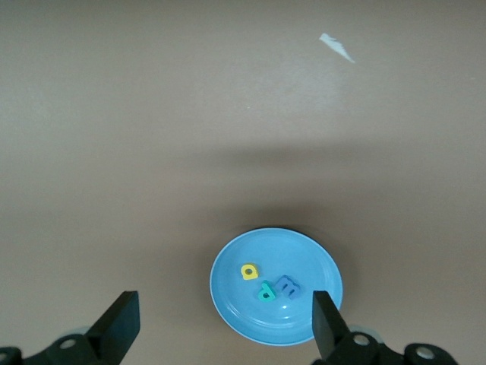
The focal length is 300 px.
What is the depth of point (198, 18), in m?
0.390
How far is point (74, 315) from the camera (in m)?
0.533
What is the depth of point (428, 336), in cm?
44.5
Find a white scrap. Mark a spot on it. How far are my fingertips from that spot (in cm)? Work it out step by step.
Where the fingertips would meet: at (226, 297), depth ≈ 16.4 cm
White scrap: at (336, 46), depth ≈ 37.4 cm
Forward = object depth - fingertip depth = 37.4 - 16.4 = 21.0 cm
Right of the fingertips ≈ 12.6 cm
Down from the fingertips ≈ -24.0 cm
Distance = √(forward² + right² + down²) = √(21.0² + 12.6² + (-24.0)²) = 34.3 cm
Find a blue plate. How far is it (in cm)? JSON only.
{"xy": [304, 255], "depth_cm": 43.8}
